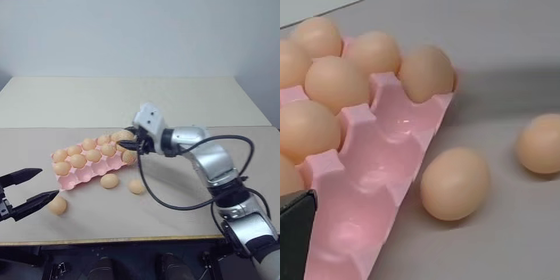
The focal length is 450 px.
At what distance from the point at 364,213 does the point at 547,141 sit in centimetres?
12.3

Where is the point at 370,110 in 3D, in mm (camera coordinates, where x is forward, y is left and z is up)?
(271, 29, 17)

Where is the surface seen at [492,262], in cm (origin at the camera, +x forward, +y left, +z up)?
(24.2, -4.0, -6.7)

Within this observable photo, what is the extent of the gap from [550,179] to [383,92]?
0.405 ft

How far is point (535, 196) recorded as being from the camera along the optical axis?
0.283 metres

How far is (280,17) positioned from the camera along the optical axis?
0.414 meters

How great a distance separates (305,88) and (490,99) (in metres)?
0.146

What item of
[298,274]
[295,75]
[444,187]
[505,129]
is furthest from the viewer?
[505,129]

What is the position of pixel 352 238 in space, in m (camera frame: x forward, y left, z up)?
(0.235, 0.036, -0.052)

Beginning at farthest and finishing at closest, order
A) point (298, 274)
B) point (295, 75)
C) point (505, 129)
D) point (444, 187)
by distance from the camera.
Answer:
point (505, 129) > point (295, 75) > point (444, 187) > point (298, 274)

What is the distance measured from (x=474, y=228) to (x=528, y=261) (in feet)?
0.118

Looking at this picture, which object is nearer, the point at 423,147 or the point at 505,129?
the point at 423,147

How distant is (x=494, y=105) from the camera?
1.151 feet

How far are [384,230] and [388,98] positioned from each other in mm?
104

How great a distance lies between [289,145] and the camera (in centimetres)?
23.9

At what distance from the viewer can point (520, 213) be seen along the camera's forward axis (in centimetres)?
27.1

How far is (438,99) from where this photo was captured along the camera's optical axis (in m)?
0.295

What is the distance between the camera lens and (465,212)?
0.815ft

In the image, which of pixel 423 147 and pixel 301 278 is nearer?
pixel 301 278

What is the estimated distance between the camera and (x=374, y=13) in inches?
17.39

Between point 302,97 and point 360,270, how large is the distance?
12.2 cm

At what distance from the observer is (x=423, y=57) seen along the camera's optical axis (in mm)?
312
